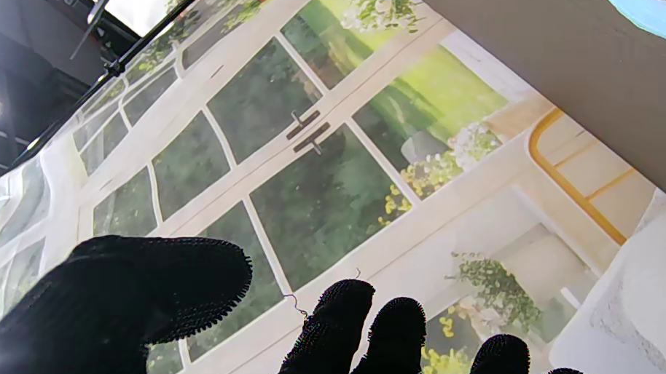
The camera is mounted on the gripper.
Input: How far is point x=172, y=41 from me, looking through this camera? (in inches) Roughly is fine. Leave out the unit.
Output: 41
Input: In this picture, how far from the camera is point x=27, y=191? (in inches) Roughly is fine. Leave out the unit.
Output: 42
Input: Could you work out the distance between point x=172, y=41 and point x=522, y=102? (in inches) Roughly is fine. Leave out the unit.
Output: 34
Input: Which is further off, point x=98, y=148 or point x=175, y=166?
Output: point x=98, y=148
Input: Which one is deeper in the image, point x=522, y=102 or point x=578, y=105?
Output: point x=522, y=102
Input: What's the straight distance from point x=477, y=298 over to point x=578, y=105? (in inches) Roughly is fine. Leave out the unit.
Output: 10
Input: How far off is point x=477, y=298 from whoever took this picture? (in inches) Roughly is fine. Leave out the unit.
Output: 17
